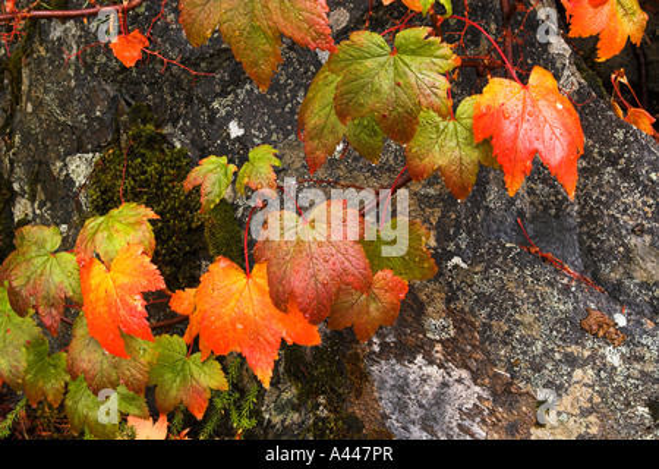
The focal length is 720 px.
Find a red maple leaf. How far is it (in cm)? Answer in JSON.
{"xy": [530, 128], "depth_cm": 37.1}
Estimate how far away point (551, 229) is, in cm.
47.5
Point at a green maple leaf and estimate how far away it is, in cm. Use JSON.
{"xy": [391, 79], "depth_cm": 36.8}
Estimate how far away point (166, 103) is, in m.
0.523
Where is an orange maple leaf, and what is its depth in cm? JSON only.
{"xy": [242, 317], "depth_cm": 40.1}
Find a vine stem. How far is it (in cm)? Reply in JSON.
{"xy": [494, 44], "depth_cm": 41.1}
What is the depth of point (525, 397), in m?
0.474
